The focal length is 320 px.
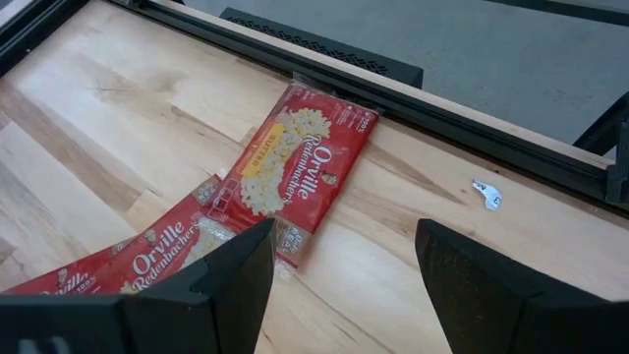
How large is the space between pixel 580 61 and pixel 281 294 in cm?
155.1

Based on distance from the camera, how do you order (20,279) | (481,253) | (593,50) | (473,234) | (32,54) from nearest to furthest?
(481,253)
(473,234)
(20,279)
(32,54)
(593,50)

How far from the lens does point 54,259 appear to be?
32.1cm

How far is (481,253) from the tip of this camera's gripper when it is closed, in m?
0.042

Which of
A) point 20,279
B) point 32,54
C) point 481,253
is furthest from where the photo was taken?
point 32,54

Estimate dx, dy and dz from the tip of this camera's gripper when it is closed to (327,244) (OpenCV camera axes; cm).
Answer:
(-0.3, 3.7, 16.7)

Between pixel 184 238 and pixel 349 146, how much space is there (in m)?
0.171

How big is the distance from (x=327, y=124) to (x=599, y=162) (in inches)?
8.88

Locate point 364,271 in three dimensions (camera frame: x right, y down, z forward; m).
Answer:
(0.037, 0.075, 0.259)

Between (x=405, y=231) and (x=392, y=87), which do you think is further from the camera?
(x=392, y=87)

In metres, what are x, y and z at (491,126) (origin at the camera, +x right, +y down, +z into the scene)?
(0.155, -0.048, 0.285)

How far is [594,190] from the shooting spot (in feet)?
0.794

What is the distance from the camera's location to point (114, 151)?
375mm

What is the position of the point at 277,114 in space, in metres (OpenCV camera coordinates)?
(-0.043, -0.068, 0.331)

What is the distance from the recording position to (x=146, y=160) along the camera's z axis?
359mm

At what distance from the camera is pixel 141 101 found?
0.410m

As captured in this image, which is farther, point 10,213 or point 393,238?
point 10,213

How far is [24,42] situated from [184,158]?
398 mm

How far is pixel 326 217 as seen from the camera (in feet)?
0.944

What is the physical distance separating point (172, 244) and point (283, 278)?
0.345 ft

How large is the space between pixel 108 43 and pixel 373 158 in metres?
0.467

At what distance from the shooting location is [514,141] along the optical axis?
0.274 m

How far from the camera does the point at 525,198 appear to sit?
261 mm

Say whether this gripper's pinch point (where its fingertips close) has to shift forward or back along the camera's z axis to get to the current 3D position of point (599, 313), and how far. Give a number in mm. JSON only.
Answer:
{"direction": "back", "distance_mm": 62}

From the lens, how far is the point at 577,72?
48.31 inches

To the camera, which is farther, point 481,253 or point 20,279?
point 20,279

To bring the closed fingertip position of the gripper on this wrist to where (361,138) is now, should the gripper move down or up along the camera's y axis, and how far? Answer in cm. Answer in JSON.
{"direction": "up", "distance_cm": 5.8}
